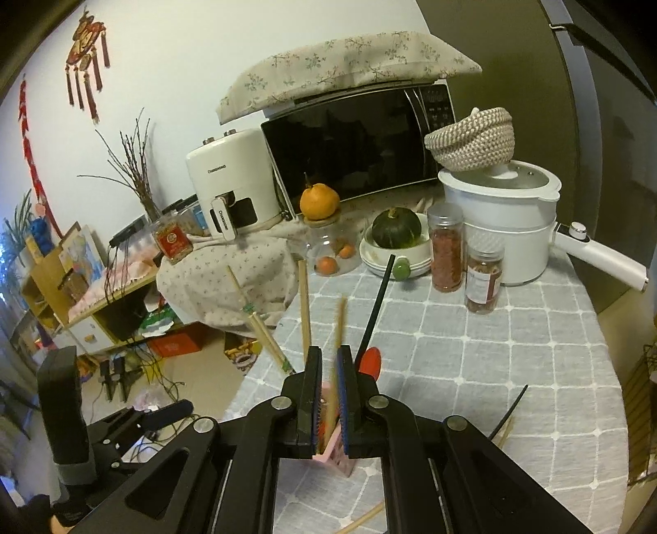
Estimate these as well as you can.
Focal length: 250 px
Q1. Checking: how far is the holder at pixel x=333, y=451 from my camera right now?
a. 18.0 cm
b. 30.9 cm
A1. a

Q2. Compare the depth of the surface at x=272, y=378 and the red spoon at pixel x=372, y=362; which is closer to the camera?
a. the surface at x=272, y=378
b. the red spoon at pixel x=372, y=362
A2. b

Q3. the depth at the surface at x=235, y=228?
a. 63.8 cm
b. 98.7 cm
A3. a

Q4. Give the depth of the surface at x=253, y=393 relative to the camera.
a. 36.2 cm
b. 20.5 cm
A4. a

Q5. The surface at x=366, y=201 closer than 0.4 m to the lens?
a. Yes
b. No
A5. b

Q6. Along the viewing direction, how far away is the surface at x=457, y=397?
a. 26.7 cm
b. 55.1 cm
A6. a

